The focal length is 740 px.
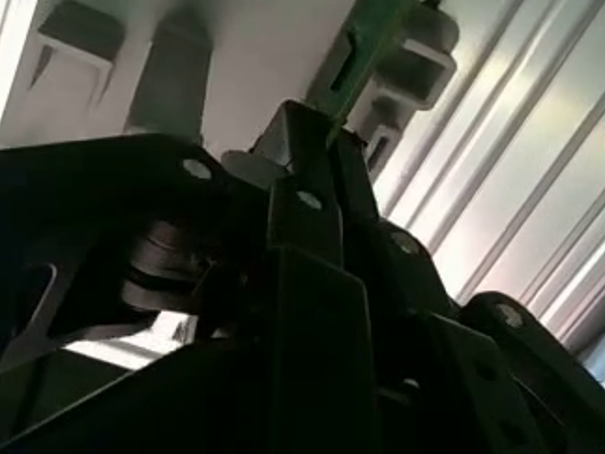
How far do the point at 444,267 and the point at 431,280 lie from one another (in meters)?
0.37

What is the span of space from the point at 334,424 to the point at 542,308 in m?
0.46

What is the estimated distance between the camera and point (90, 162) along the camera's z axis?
100 mm

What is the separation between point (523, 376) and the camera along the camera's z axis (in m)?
0.12

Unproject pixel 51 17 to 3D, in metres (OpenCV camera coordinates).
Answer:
(-0.123, -0.103, 0.353)

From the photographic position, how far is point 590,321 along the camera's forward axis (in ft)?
1.69

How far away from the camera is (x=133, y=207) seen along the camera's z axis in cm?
9.9

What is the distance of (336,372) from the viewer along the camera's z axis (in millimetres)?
82

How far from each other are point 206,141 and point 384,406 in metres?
0.34

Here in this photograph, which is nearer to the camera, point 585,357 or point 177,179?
point 177,179

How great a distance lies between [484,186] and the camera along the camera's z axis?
0.45 metres

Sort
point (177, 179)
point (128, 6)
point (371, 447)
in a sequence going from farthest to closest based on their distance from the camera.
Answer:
point (128, 6) → point (177, 179) → point (371, 447)

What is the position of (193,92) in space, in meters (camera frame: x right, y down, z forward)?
(-0.048, -0.059, 0.322)

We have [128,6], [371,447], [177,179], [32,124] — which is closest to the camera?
[371,447]

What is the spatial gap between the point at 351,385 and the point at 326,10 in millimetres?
325

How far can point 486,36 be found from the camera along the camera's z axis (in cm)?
40.0

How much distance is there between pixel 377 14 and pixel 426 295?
71 mm

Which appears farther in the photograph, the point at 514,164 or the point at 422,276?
the point at 514,164

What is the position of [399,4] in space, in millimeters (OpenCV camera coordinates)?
(20, -46, 152)

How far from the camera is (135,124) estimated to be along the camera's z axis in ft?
0.85

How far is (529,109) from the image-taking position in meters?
0.43

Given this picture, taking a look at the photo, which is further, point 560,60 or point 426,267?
point 560,60

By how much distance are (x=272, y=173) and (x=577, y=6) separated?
1.053 ft
